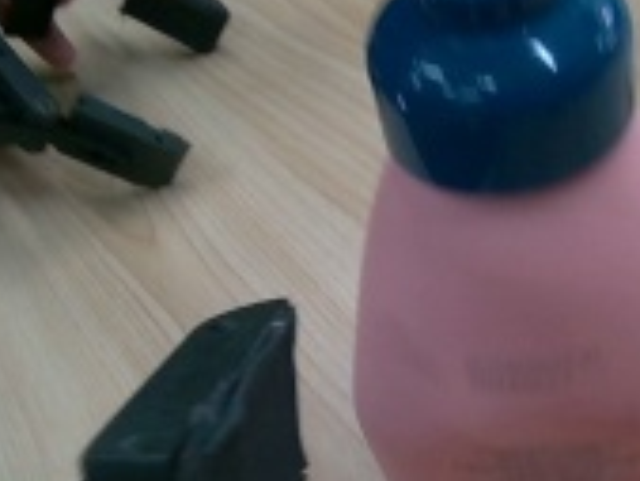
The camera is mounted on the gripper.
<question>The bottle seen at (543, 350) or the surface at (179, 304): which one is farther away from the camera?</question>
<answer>The surface at (179, 304)</answer>
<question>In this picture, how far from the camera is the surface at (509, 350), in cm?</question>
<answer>Approx. 12.5 cm</answer>
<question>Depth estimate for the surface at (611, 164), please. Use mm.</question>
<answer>Approx. 115 mm</answer>
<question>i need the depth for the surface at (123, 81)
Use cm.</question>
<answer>Approx. 38.3 cm</answer>
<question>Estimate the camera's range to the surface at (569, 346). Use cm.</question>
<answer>Approx. 12.3 cm</answer>
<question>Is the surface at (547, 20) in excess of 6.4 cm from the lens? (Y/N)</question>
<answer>Y</answer>
